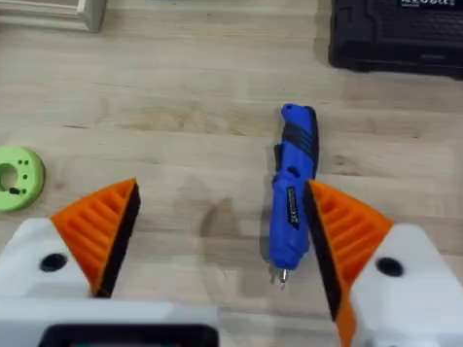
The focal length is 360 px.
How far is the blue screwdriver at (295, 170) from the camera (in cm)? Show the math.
Actual size ≈ 20.1 cm
Edge pixels: (289, 271), (299, 106)
Apparent size = sqrt((299 - 289)^2 + (271 - 106)^2) = 165 px
Depth = focal length * actual size / apparent size = 360 * 20.1 / 165 = 43.9 cm
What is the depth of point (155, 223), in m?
0.466
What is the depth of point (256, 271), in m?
0.448
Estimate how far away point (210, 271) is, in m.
0.451
